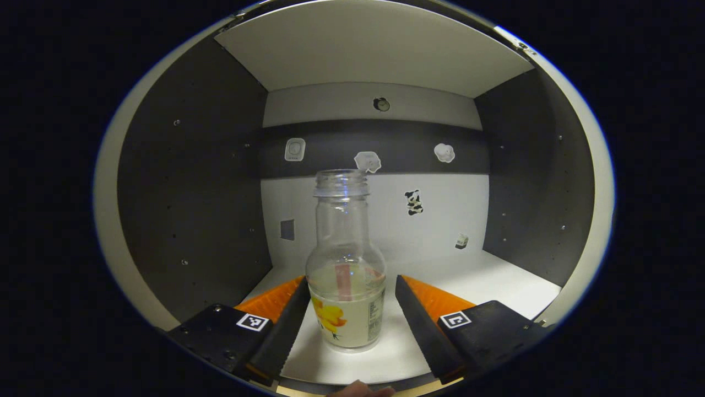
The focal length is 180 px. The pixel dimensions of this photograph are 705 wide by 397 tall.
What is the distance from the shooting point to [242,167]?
24.0 centimetres

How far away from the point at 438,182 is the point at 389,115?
17.5cm

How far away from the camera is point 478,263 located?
0.912ft

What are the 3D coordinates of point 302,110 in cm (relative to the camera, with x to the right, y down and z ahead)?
(-9.6, -20.2, 29.7)

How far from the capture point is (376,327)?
11.9 cm

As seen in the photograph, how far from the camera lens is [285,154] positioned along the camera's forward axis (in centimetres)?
30.3

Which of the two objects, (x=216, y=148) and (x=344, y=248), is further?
(x=216, y=148)

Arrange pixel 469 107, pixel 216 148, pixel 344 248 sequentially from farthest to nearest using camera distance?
pixel 469 107 → pixel 216 148 → pixel 344 248

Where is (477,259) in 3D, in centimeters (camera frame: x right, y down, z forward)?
(27.7, 14.6, 29.3)

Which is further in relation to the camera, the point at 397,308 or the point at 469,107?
the point at 469,107

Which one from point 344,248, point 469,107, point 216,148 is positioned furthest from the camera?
point 469,107

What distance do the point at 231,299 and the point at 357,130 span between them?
37.3 centimetres

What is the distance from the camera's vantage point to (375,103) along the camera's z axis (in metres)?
0.30

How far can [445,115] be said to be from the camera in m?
0.29

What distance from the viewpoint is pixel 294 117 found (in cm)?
29.7

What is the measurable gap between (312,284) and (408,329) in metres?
0.14

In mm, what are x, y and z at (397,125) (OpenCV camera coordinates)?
(87, -161, 299)

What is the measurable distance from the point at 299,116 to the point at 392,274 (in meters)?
0.39

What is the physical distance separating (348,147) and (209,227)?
0.26 meters

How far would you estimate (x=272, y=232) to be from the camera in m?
0.32

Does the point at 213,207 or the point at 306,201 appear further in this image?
the point at 306,201

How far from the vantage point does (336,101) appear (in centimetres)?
29.6

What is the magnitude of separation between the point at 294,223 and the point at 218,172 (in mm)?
177
